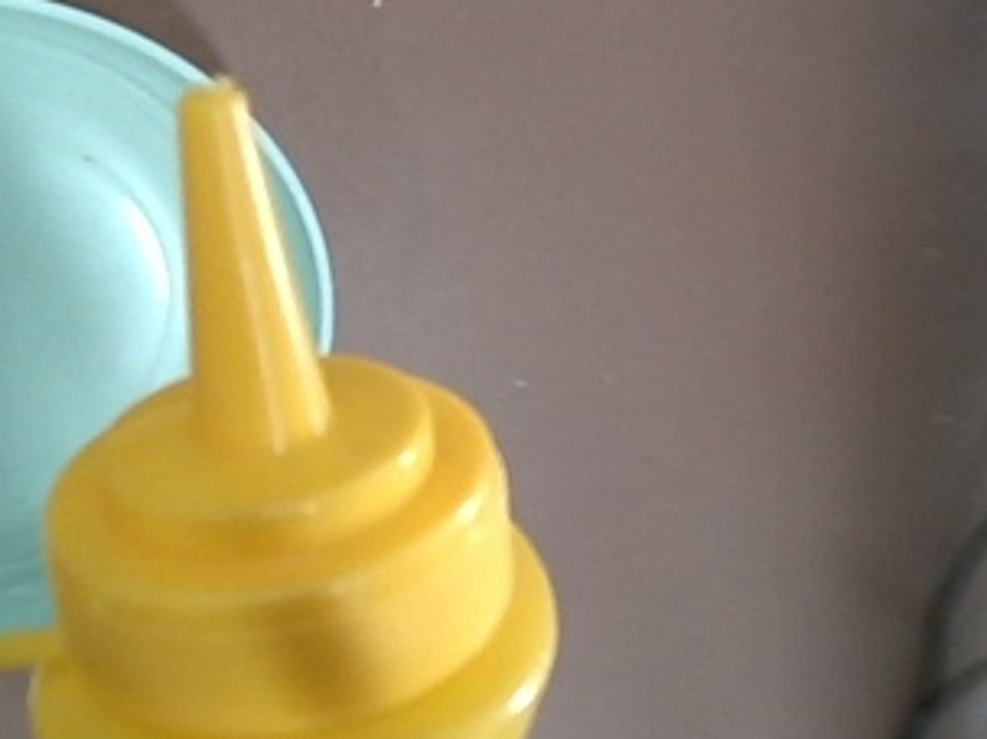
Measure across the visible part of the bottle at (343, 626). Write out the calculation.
Real size ≈ 4.1 cm
Endpoints: (48, 531), (541, 690)
Apparent size = √((541 − 48)² + (690 − 531)²) = 518 px
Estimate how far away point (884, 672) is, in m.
0.63
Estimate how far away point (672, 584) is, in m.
0.52
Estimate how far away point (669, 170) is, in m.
0.40
